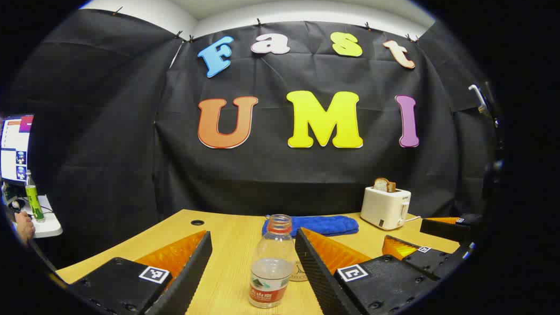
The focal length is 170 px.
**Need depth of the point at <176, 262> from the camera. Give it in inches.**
2.9 inches

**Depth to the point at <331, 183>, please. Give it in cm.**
67.8 centimeters

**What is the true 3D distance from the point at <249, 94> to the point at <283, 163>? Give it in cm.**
38.1 centimeters

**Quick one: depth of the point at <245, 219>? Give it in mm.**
585 millimeters

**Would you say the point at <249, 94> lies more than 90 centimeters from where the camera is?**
no

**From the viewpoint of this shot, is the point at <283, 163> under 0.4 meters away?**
no

